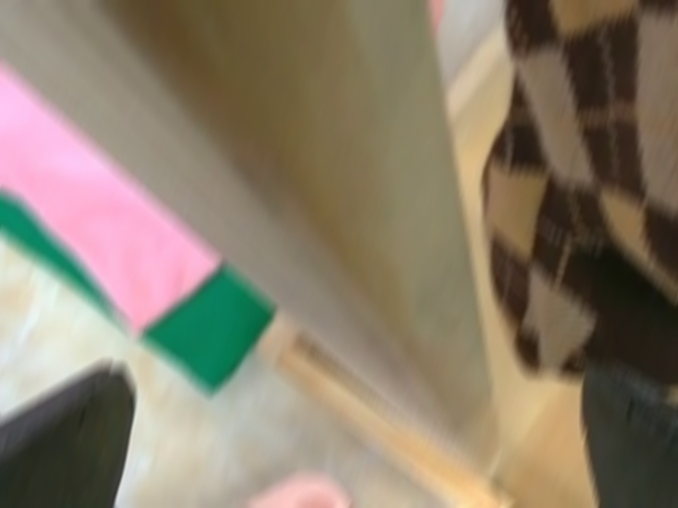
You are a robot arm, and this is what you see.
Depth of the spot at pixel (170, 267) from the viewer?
461 millimeters.
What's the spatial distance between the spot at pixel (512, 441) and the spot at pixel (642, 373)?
238 millimeters.
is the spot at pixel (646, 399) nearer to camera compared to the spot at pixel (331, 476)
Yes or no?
Yes.
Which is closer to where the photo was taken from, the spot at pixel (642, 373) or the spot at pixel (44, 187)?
The spot at pixel (642, 373).
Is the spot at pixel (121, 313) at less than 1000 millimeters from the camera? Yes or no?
Yes.
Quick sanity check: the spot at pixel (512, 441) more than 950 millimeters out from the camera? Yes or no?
No.
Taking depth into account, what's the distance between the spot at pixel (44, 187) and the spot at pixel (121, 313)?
97 millimeters.
